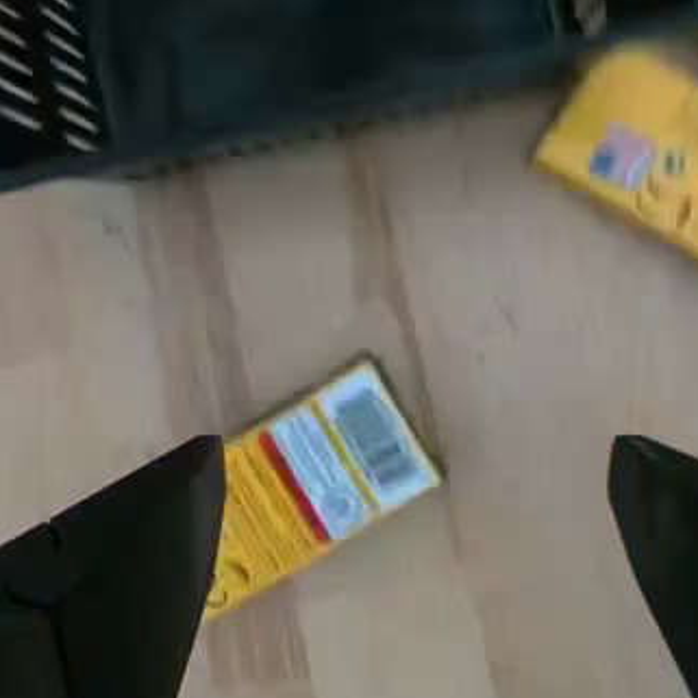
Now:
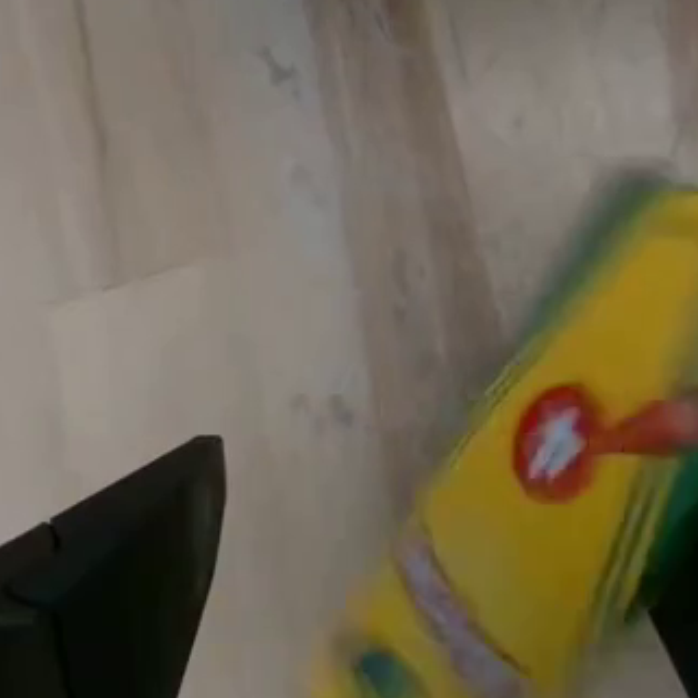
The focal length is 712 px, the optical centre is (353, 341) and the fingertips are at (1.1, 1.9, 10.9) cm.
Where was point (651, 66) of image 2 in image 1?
[342, 254]
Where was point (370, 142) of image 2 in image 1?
[174, 282]
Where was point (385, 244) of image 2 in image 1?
[183, 350]
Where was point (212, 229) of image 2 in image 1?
[61, 331]
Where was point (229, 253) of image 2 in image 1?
[73, 348]
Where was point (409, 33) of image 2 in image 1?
[201, 218]
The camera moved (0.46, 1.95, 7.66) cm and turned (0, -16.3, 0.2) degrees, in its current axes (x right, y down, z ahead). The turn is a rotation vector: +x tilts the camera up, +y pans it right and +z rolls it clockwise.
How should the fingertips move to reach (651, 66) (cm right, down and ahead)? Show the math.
Match in image 1: (342, 254)
Lens distortion: small
With the camera's turn undone = (342, 254) rotated by (0, 16.3, -0.2) degrees = (549, 250)
Parallax in y = 250 − 66 = 184 px
Pixels from centre = 250 − 341 = -91 px
Depth = (focal length × move down − pixels from centre × move ahead) ÷ parallax = (712 × 1.95 − (-91) × 7.66) ÷ 184 = (1388.4 − (-697.06)) ÷ 184 = 2085.46 ÷ 184 = 11.3 cm
Right of the camera = (x − centre x) × depth ÷ focal length = (651 − 353) × 11.3 ÷ 712 = 4.7 cm
Down from the camera = (y − centre y) × depth ÷ focal length = (66 − 341) × 11.3 ÷ 712 = -4.4 cm
From the fingertips = (right, down, depth) − fingertips = (4.7, -4.4, 11.3) − (1.1, 1.9, 10.9) = (3.6, -6.3, 0.4) cm
Between the fingers? no
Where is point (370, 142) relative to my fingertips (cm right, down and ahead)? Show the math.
Match in image 1: (174, 282)
Lens distortion: small
With the camera's turn undone = (174, 282) rotated by (0, 16.3, -0.2) degrees = (380, 284)
Parallax in y = 284 − 142 = 142 px
Pixels from centre = 284 − 341 = -57 px
Depth = (focal length × move down − pixels from centre × move ahead) ÷ parallax = (712 × 1.95 − (-57) × 7.66) ÷ 142 = (1388.4 − (-436.62)) ÷ 142 = 1825.02 ÷ 142 = 12.9 cm
Right of the camera = (x − centre x) × depth ÷ focal length = (370 − 353) × 12.9 ÷ 712 = 0.3 cm
Down from the camera = (y − centre y) × depth ÷ focal length = (142 − 341) × 12.9 ÷ 712 = -3.6 cm
From the fingertips = (right, down, depth) − fingertips = (0.3, -3.6, 12.9) − (1.1, 1.9, 10.9) = (-0.8, -5.5, 2.0) cm
Between the fingers? no
